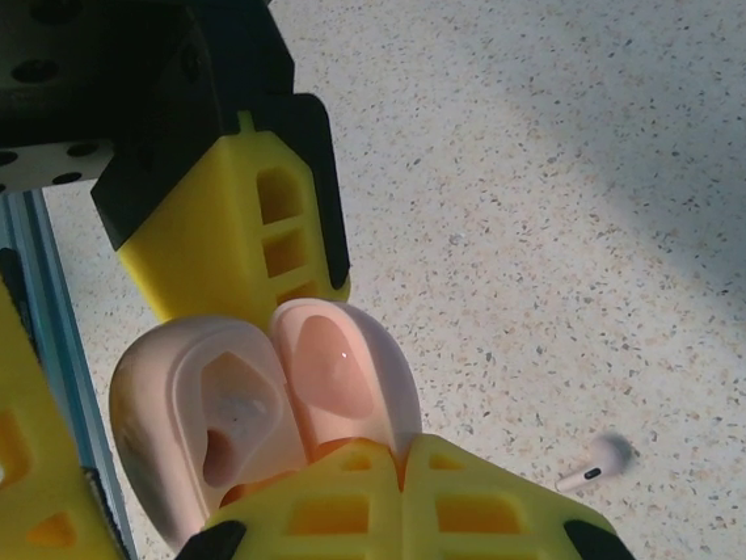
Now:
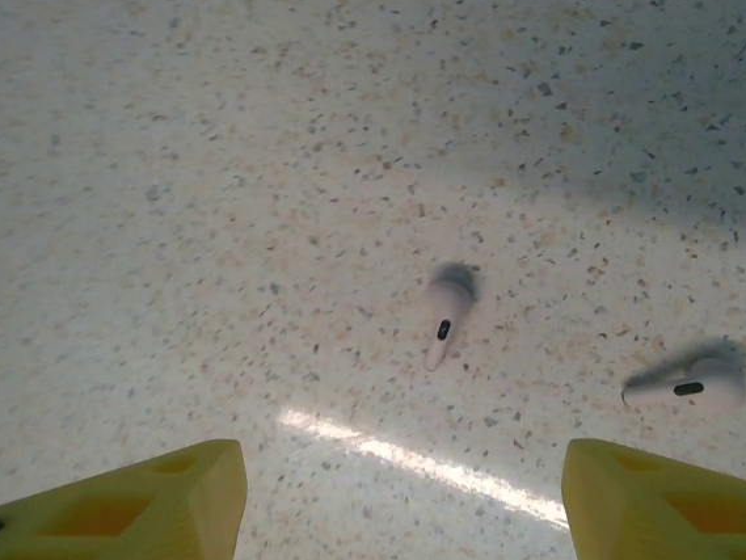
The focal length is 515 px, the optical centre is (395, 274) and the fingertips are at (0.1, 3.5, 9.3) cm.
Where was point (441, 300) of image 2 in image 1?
[604, 455]
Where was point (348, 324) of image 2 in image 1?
[520, 417]
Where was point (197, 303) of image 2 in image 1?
[428, 323]
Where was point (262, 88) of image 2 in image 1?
[579, 238]
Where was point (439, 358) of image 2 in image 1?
[570, 488]
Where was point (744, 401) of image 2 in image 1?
out of view
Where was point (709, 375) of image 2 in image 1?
out of view
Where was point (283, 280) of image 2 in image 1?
[499, 357]
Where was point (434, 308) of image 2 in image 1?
[594, 456]
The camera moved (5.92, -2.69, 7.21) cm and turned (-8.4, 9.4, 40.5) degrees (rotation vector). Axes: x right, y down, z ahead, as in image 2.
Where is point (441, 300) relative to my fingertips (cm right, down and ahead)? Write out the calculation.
Same point in image 1: (604, 455)
Lens distortion: small
With the camera's turn undone = (604, 455) rotated by (8.4, -9.4, -40.5) degrees = (550, 236)
Parallax in x = 550 − 441 = 109 px
Pixels from centre = 550 − 395 = 155 px
Depth = (focal length × move right − pixels from centre × move ahead) / parallax = (515 × 5.92 − 155 × 7.21) / 109 = (3048.8 − 1117.55) / 109 = 1931.25 / 109 = 17.7 cm
Right of the camera = (x − centre x) × depth / focal length = (441 − 395) × 17.7 / 515 = 1.6 cm
Down from the camera = (y − centre y) × depth / focal length = (300 − 274) × 17.7 / 515 = 0.9 cm
From the fingertips = (right, down, depth) − fingertips = (1.6, 0.9, 17.7) − (0.1, 3.5, 9.3) = (1.5, -2.6, 8.4) cm
Would the fingertips close on that exact spot? no
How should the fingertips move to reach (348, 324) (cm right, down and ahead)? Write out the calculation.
Same point in image 1: (520, 417)
Lens distortion: small
With the camera's turn undone = (520, 417) rotated by (8.4, -9.4, -40.5) degrees = (472, 260)
Parallax in x = 472 − 348 = 124 px
Pixels from centre = 472 − 395 = 77 px
Depth = (focal length × move right − pixels from centre × move ahead) / parallax = (515 × 5.92 − 77 × 7.21) / 124 = (3048.8 − 555.17) / 124 = 2493.63 / 124 = 20.1 cm
Right of the camera = (x − centre x) × depth / focal length = (348 − 395) × 20.1 / 515 = -1.8 cm
Down from the camera = (y − centre y) × depth / focal length = (324 − 274) × 20.1 / 515 = 2.0 cm
From the fingertips = (right, down, depth) − fingertips = (-1.8, 2.0, 20.1) − (0.1, 3.5, 9.3) = (-1.9, -1.5, 10.8) cm
Would the fingertips close on that exact spot? no
